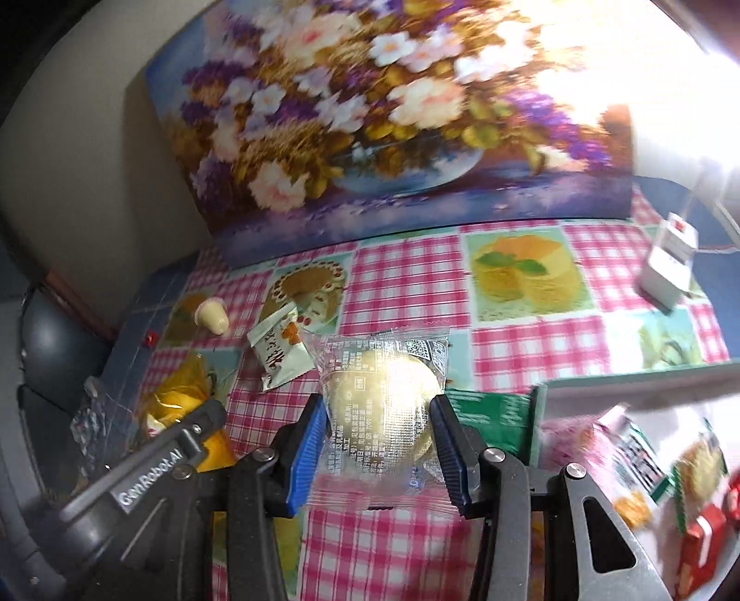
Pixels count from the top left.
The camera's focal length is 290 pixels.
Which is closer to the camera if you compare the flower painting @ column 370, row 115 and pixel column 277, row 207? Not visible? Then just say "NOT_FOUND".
flower painting @ column 370, row 115
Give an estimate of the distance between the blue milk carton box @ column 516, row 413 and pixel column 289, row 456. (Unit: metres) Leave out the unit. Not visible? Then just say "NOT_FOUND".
NOT_FOUND
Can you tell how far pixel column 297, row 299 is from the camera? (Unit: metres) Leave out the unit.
0.324
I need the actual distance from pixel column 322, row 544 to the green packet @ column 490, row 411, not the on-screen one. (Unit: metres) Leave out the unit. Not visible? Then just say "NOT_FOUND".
0.161
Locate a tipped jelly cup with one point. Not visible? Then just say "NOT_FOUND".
column 213, row 317
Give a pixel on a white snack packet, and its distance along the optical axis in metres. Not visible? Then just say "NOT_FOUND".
column 280, row 351, 0.261 m
